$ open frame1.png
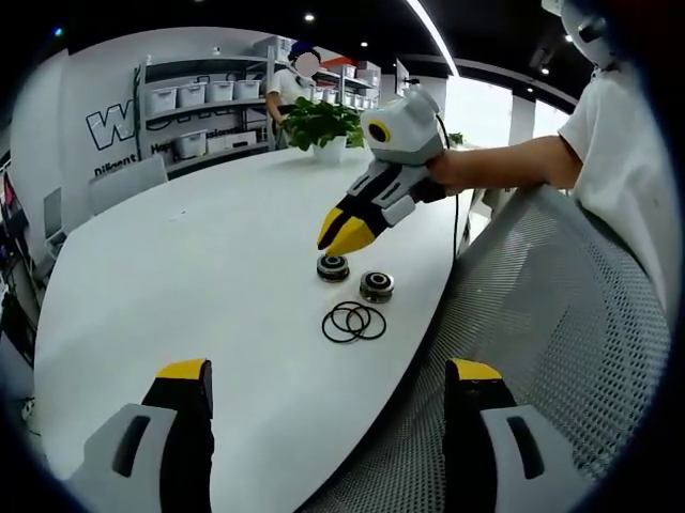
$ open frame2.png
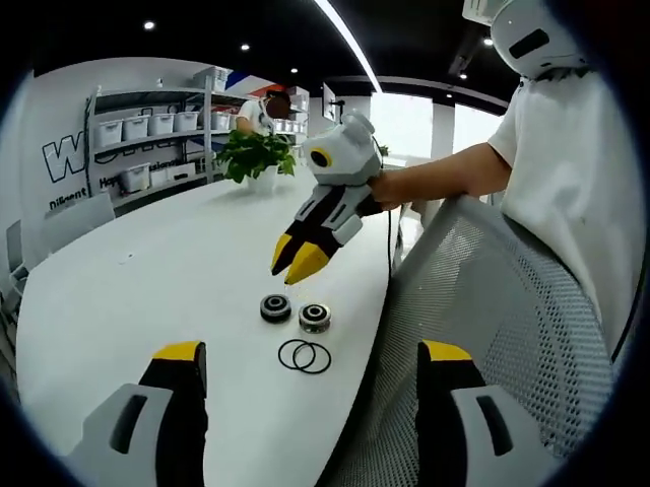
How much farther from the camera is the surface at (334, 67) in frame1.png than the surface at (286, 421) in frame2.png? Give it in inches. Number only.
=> 102.8
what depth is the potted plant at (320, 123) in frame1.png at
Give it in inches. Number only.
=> 30.8
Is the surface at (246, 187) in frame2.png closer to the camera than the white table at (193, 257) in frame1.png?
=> no
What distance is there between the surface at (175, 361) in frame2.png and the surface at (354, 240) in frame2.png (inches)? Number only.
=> 18.2
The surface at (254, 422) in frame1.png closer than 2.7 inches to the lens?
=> no
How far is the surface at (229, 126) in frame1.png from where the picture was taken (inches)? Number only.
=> 89.6
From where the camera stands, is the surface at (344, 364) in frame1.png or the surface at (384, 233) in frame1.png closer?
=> surface at (344, 364) in frame1.png
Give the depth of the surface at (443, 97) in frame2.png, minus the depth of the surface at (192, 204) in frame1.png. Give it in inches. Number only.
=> 132.9
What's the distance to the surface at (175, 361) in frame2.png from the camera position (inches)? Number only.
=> 2.9
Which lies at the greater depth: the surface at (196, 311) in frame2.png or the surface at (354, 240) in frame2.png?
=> surface at (354, 240) in frame2.png
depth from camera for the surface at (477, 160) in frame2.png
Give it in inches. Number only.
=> 10.0
